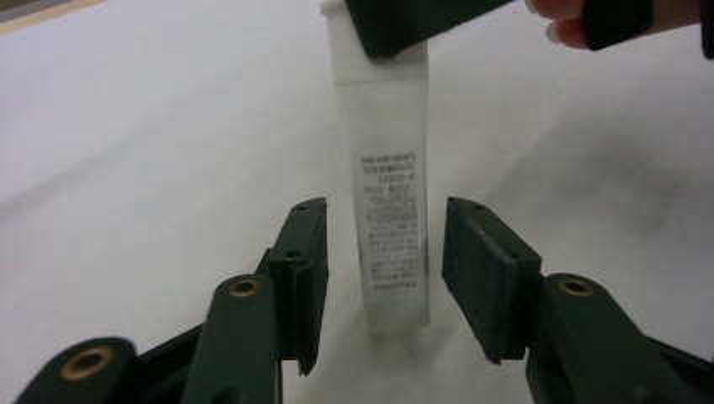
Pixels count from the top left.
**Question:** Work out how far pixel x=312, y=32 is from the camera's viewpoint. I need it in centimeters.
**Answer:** 27.4 cm

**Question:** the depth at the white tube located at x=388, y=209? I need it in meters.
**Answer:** 0.085 m

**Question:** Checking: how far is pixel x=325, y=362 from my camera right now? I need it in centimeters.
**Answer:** 12.5 cm

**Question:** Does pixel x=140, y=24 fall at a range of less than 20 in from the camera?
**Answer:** yes

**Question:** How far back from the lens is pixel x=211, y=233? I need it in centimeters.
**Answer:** 16.0 cm

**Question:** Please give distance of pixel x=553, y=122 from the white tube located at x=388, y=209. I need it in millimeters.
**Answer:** 158 mm

